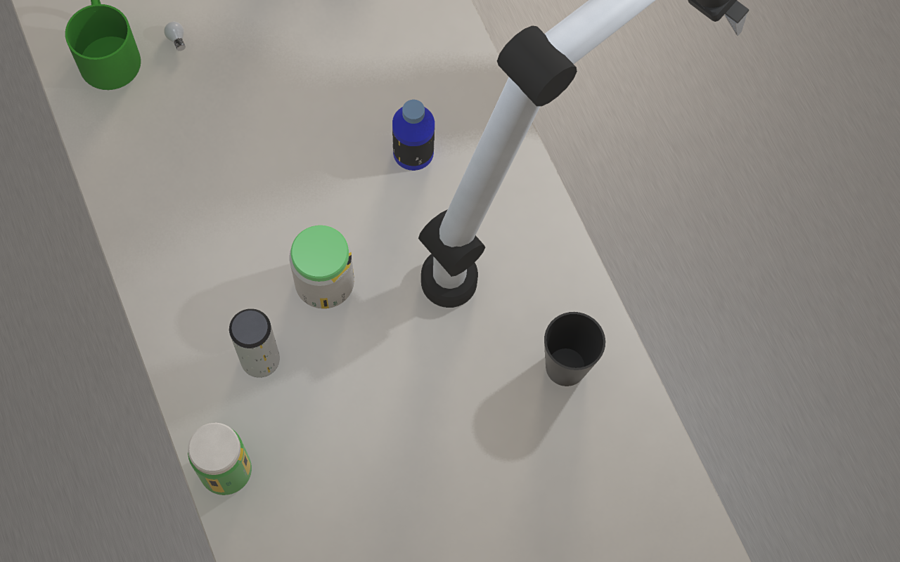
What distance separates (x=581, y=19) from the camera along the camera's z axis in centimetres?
151.6

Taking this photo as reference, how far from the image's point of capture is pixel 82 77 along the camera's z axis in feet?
6.655

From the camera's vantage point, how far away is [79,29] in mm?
1996

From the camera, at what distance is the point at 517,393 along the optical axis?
1.873 metres

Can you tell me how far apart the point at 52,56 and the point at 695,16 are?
5.294 ft

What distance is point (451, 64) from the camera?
2052mm

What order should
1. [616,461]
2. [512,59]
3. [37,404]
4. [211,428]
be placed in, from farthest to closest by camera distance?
[37,404]
[616,461]
[211,428]
[512,59]

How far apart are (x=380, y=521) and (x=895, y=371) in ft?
4.794

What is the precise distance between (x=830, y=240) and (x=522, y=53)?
165.5cm

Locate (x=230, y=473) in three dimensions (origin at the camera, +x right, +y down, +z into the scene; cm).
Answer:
(-27.2, 23.9, 172.1)

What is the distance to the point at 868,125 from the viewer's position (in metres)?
3.063

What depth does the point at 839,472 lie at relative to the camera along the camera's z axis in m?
2.779

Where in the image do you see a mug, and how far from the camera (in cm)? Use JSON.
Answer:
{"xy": [103, 46], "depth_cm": 204.3}

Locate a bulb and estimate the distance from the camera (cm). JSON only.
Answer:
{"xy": [175, 34], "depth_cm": 203.1}

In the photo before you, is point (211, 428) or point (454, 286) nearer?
point (211, 428)

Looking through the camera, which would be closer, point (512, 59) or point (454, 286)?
point (512, 59)

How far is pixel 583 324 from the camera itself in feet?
5.965

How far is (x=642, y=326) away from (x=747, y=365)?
22.9 centimetres

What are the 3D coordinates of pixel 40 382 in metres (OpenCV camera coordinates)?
(-0.825, 0.205, 2.804)
